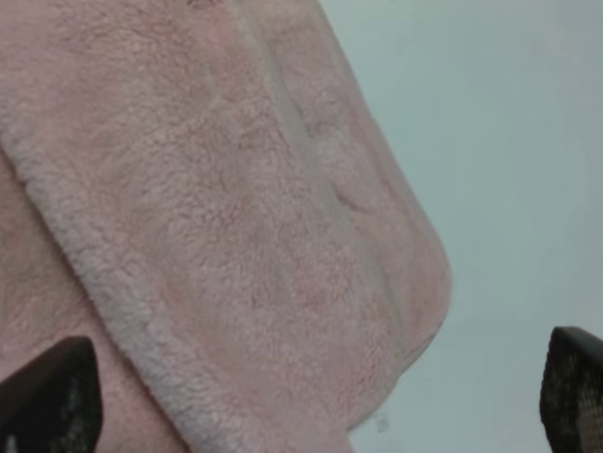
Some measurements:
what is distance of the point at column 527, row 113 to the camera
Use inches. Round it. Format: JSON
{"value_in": 11}
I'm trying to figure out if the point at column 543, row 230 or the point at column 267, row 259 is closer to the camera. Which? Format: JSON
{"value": "point at column 267, row 259"}
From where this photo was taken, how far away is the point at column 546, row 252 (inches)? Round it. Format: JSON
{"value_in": 11}
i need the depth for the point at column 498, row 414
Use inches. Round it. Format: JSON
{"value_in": 10}
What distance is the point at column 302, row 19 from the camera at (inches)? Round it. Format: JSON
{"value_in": 9}
